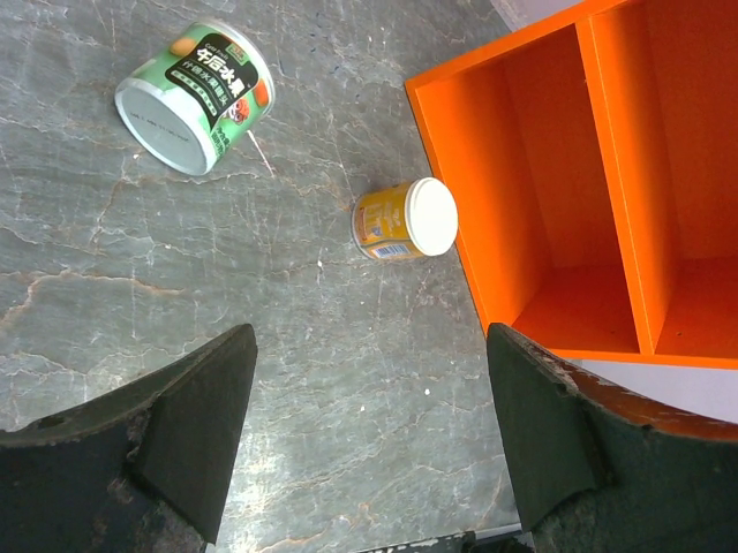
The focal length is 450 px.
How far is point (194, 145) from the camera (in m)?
0.26
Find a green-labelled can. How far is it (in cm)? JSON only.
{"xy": [196, 98], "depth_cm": 24.2}
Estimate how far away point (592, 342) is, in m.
0.50
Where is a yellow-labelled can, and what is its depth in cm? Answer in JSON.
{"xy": [405, 218], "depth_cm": 36.7}
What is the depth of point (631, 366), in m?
0.81
